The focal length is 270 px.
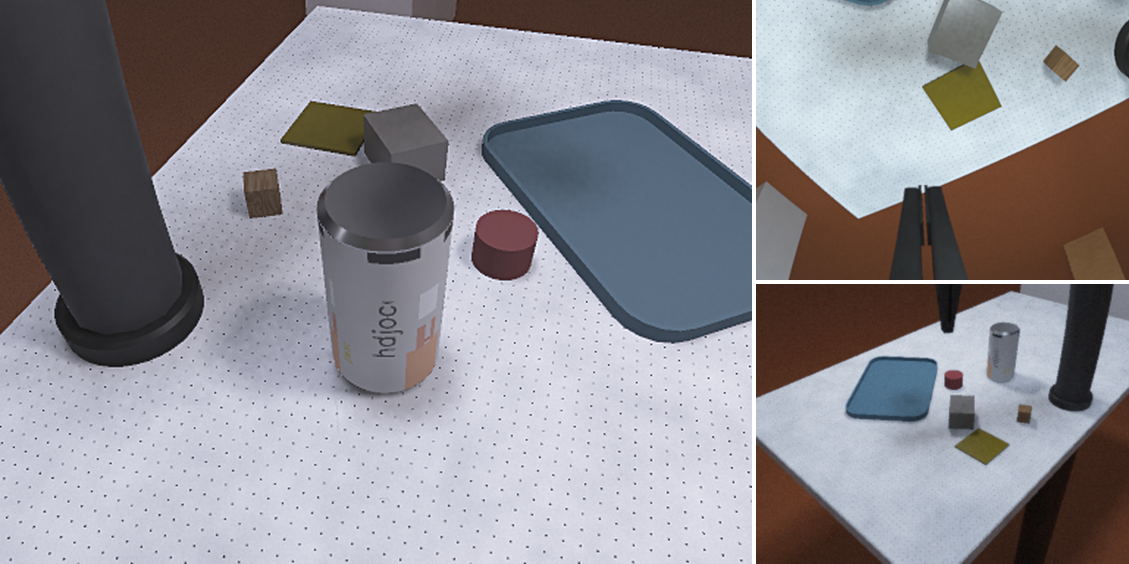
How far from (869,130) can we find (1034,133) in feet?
0.73

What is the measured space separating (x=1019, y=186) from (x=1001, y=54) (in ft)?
4.11

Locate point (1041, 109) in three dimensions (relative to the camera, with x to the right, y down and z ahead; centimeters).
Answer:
(12.9, -4.0, 33.8)

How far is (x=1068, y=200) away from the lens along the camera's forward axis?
1.56 metres

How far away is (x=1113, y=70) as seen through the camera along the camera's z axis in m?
0.31

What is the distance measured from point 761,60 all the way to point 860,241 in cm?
164.5

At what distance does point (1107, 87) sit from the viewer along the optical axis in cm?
32.2

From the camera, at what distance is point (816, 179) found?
1.267 feet

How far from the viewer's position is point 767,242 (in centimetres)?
112.1

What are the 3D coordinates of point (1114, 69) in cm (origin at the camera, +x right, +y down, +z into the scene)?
(22.9, -9.4, 30.6)

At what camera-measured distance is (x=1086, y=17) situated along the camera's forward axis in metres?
0.26

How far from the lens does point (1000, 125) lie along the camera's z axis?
350 millimetres

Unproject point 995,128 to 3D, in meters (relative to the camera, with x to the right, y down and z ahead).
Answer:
(0.069, -0.015, 0.352)

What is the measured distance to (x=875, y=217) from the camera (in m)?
1.52

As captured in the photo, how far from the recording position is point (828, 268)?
1.93m
